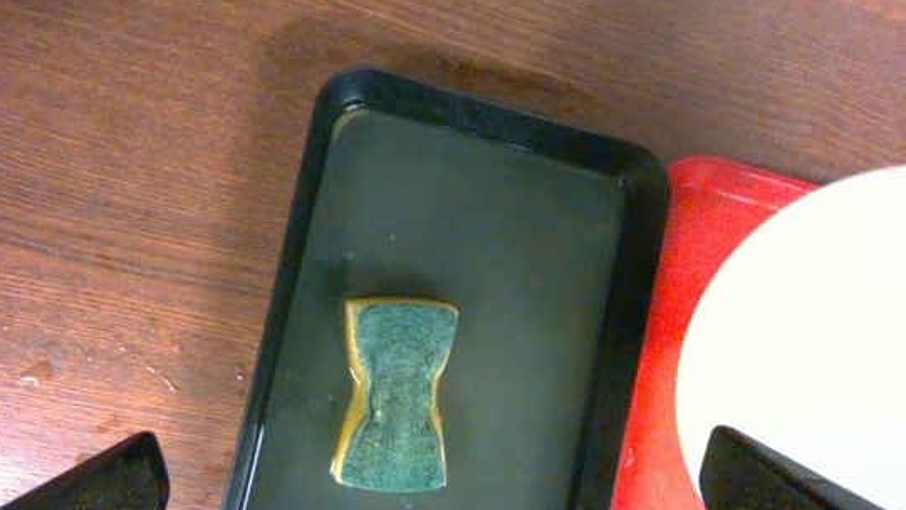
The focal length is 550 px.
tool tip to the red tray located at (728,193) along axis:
25.3 cm.
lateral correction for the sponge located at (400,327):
Left.
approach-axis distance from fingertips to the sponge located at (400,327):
15.9 cm.
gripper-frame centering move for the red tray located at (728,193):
Right 18.1 cm, then down 3.5 cm.
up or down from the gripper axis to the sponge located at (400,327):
Down.
